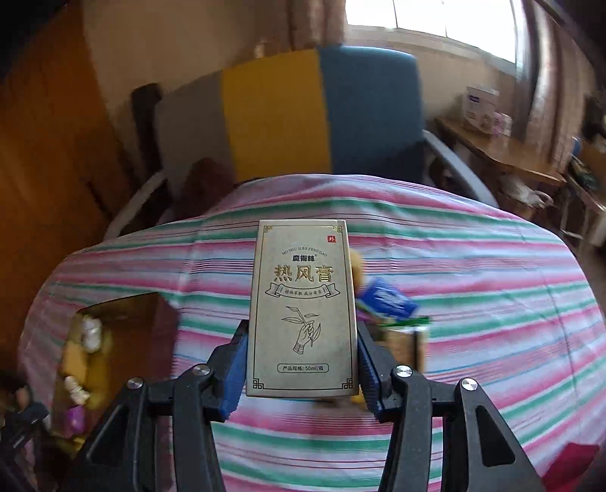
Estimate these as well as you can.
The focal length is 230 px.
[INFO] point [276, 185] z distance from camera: 18.0 inches
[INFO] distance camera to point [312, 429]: 8.0 inches
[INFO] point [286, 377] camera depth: 3.7 inches
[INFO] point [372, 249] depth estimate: 14.1 inches
